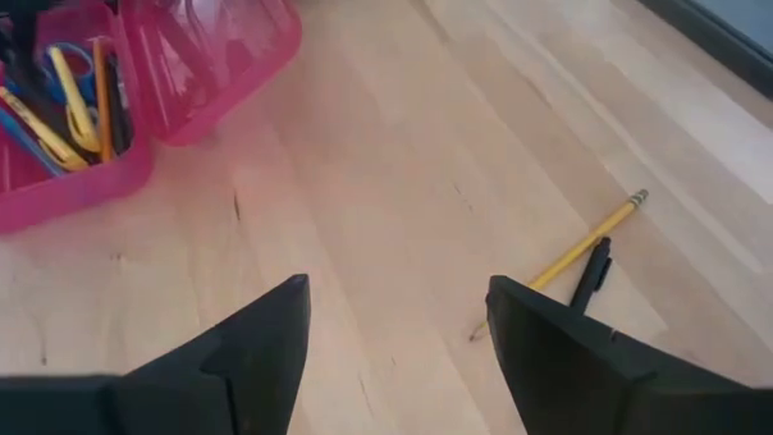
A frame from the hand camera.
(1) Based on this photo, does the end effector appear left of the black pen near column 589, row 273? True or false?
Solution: true
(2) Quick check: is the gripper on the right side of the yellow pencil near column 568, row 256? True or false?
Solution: false
